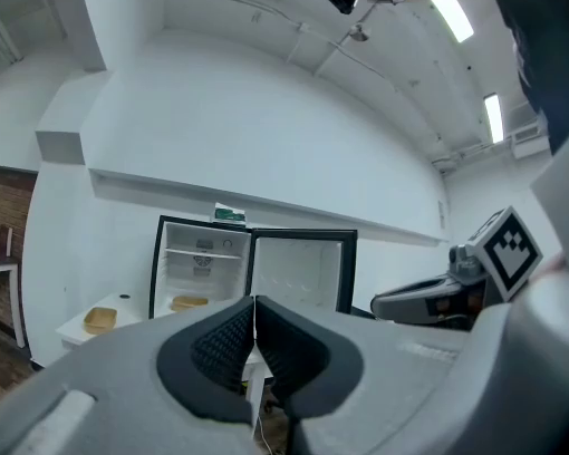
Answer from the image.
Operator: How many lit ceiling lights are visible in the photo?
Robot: Two lit ceiling lights are visible.
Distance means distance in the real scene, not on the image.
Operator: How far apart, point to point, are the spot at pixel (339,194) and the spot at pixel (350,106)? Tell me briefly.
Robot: Approximately 1.283 metres.
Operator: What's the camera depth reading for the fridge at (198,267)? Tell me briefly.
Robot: 0.812 metres.
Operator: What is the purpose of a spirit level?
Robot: A spirit level is used to check whether a surface is horizontal or vertical.
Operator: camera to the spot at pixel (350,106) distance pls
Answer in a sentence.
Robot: The depth is 1.755 metres.
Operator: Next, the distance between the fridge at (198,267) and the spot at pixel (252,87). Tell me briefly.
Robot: 1.446 metres
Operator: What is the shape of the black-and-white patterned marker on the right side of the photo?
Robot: The patterned marker is square.
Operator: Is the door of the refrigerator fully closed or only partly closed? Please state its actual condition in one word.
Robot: Open
